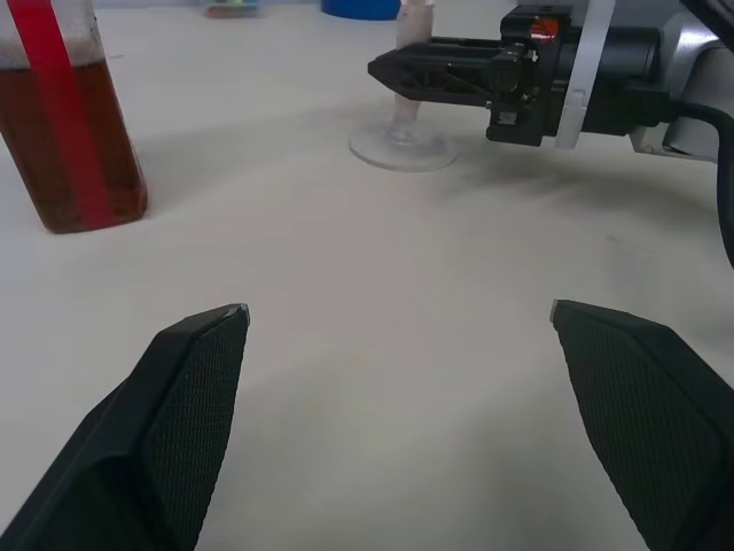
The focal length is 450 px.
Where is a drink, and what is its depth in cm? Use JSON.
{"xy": [26, 126], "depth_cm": 16.2}
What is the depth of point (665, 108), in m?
0.192
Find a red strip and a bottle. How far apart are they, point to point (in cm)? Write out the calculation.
Red strip: pixel (37, 23), depth: about 14.9 cm
Bottle: pixel (62, 126), depth: about 16.7 cm
Offset across the image: about 2.9 cm
Depth offset = 16.7 - 14.9 = 1.8 cm
Straight-line distance = sqrt(offset across the image^2 + depth offset^2) = sqrt(2.9^2 + 1.8^2) = 3.4 cm
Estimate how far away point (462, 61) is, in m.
0.212
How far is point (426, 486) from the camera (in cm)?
11.7
